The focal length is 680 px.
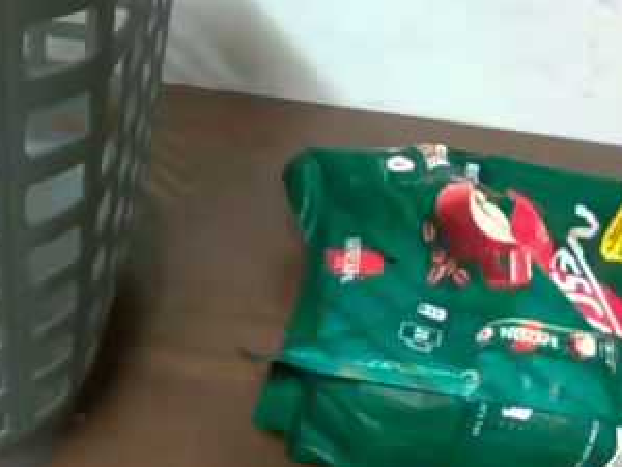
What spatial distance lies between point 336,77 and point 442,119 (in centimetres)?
11.0

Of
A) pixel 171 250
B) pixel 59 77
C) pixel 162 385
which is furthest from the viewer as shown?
pixel 171 250

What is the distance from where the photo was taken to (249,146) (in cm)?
53.9

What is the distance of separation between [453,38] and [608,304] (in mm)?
325

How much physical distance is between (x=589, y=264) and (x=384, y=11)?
0.307 meters

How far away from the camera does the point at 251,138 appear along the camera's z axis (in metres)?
0.550

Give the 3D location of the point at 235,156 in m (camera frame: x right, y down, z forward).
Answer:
(-0.058, -0.059, 0.519)

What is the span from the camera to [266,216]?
17.95 inches

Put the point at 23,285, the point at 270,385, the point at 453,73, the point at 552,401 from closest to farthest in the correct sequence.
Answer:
the point at 23,285 < the point at 552,401 < the point at 270,385 < the point at 453,73

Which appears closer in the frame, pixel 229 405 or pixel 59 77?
pixel 59 77

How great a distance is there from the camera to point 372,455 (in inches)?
10.99

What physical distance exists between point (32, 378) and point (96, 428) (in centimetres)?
8.5

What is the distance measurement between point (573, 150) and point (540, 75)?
0.077 meters

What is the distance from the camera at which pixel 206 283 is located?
39.0 cm

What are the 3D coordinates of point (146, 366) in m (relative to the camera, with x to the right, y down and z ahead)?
(-0.081, 0.065, 0.330)

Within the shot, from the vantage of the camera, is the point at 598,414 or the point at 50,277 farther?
the point at 598,414

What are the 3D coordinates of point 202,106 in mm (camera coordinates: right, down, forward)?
(-94, -110, 585)

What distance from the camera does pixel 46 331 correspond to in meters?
0.210

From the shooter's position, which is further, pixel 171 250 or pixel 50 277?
pixel 171 250

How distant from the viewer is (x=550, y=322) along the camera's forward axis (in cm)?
27.1

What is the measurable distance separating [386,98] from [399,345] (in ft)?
1.310

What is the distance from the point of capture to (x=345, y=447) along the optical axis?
11.02 inches

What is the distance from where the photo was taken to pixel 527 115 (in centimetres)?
63.9
